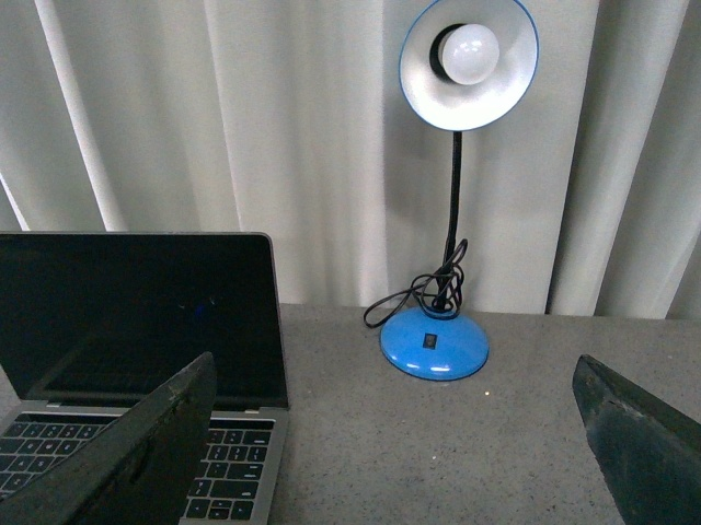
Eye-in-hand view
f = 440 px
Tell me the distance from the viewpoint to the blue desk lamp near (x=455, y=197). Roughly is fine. Approximately 509 mm
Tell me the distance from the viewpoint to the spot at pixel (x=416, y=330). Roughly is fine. Approximately 555 mm
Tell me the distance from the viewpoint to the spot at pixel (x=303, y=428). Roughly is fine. Approximately 460 mm
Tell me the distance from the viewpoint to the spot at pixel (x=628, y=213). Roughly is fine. Approximately 570 mm
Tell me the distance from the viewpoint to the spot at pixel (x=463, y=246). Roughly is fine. Approximately 557 mm
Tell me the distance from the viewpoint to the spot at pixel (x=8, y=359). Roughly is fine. Approximately 448 mm
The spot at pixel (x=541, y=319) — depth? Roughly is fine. Approximately 620 mm
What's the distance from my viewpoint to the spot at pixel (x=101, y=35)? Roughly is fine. Approximately 498 mm
